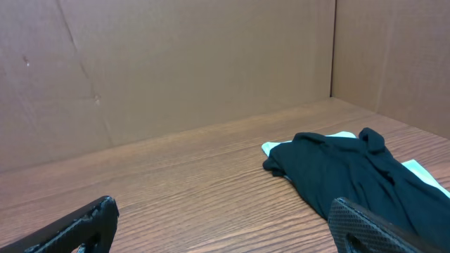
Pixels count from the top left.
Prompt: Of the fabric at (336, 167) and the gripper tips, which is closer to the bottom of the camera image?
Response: the gripper tips

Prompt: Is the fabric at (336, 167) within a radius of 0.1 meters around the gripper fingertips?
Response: no

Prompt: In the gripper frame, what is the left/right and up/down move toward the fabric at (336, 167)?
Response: 0.168 meters right, 0.127 meters down

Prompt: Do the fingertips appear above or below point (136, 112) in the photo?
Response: below

